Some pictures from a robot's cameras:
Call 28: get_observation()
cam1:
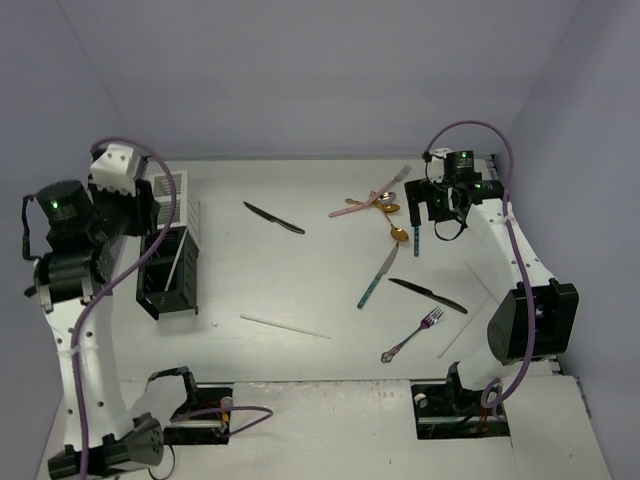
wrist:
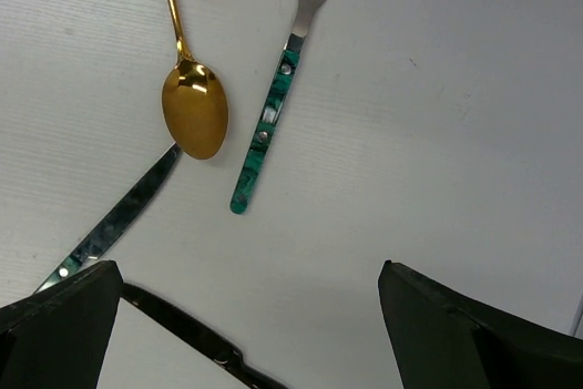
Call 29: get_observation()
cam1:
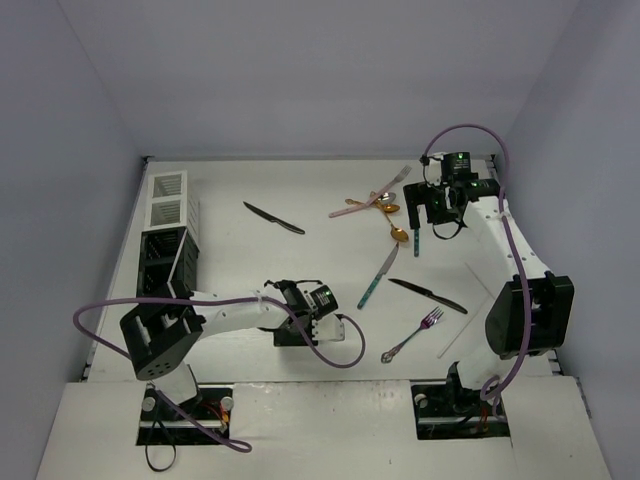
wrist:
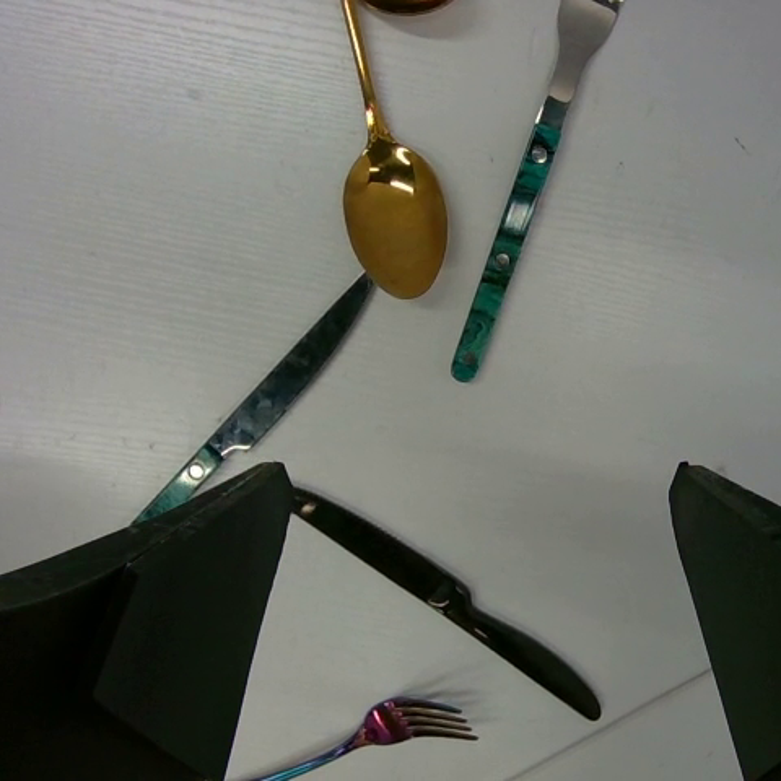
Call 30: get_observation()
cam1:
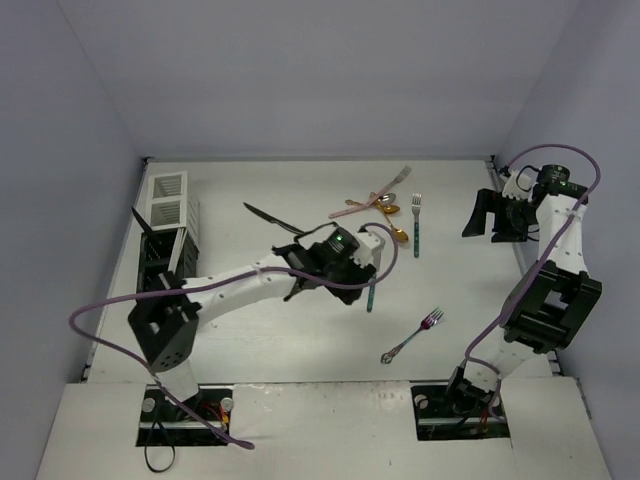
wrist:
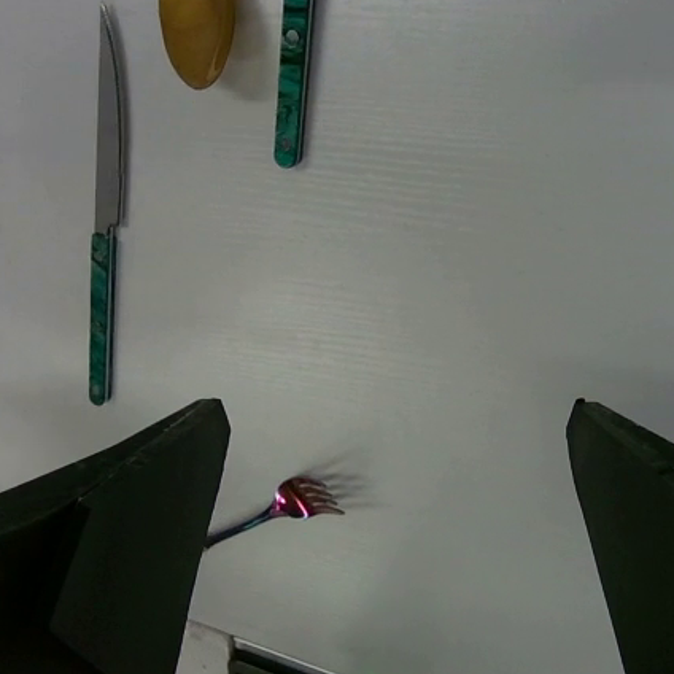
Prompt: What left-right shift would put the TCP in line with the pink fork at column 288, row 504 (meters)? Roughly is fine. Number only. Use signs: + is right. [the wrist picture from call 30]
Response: -0.06

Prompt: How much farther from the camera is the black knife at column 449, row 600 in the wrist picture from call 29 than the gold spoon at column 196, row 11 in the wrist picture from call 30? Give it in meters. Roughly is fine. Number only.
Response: 0.05

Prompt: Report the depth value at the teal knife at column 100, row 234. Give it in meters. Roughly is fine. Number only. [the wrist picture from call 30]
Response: 0.35

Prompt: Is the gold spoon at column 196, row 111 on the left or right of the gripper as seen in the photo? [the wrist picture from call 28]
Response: left

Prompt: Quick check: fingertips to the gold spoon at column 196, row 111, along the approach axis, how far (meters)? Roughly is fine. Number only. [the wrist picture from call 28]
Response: 0.15

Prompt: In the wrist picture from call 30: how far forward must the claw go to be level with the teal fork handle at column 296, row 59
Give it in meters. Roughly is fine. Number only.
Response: 0.19

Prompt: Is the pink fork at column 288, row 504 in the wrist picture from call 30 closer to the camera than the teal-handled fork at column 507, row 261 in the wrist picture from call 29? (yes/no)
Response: no

